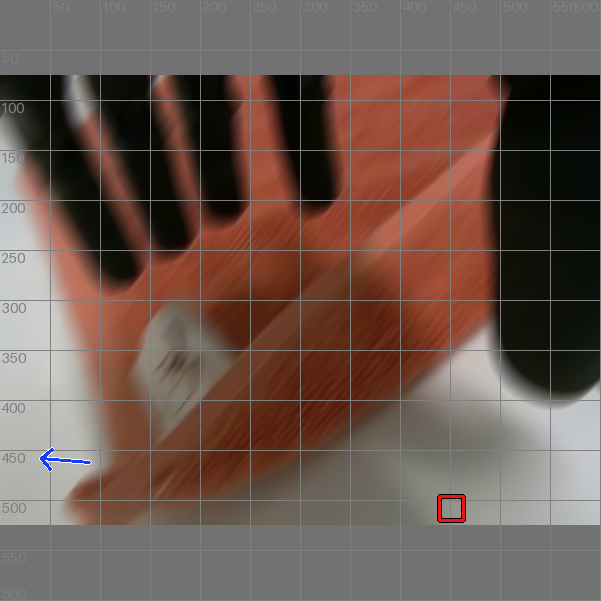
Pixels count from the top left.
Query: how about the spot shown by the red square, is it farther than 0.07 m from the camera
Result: yes
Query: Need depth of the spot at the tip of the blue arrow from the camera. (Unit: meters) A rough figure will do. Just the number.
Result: 0.18
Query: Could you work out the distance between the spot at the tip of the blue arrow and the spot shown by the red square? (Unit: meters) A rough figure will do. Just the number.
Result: 0.14
